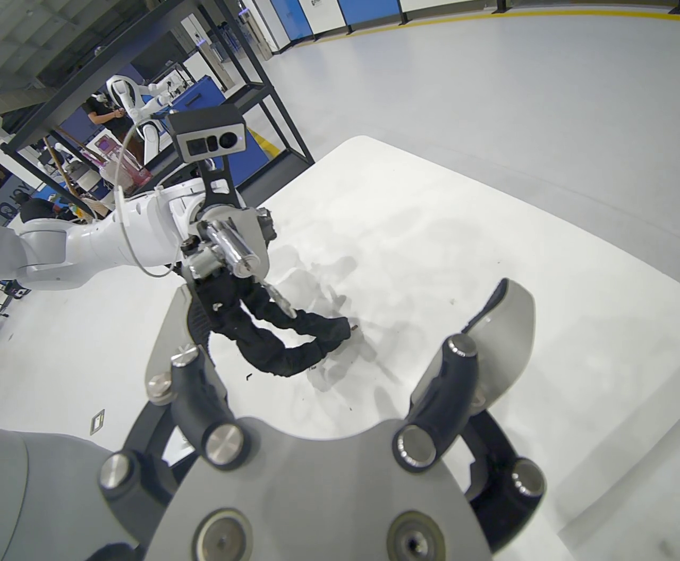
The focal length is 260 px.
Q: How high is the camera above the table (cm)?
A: 32.8 cm
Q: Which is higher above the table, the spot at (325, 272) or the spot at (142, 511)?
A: The spot at (142, 511)
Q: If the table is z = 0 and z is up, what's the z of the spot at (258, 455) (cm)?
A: 27.2 cm
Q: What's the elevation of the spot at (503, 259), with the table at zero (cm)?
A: 0.0 cm
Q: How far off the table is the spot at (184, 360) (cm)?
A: 27.3 cm
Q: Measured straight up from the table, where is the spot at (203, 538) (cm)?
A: 28.1 cm
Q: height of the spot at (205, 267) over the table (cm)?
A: 24.1 cm
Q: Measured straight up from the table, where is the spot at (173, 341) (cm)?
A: 27.2 cm
